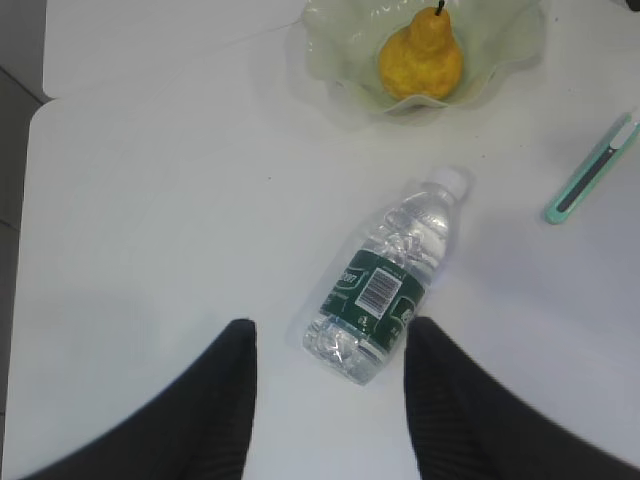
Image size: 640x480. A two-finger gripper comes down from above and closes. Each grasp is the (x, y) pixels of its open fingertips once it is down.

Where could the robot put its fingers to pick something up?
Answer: [[353, 244], [443, 291]]

